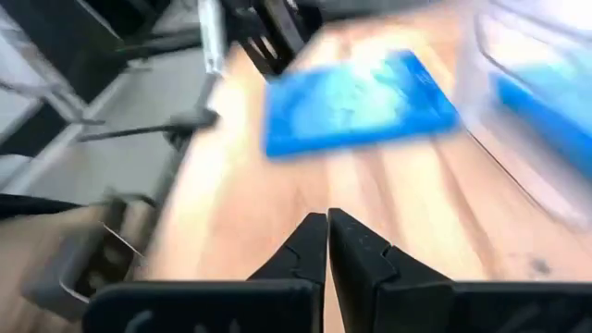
Does the gap between the lens and the surface at <310, 191> exceed 18 centimeters? Yes or no?
yes
Does the gap between the lens and the surface at <434, 104> exceed 17 centimeters? Yes or no?
yes
Does the gap between the lens and the surface at <361, 162> exceed 50 centimeters? Yes or no?
no
Does the gap between the lens and the surface at <351, 256> exceed 4 centimeters? Yes or no?
yes
Does the gap between the lens and the surface at <355, 104> exceed 10 centimeters? Yes or no?
yes
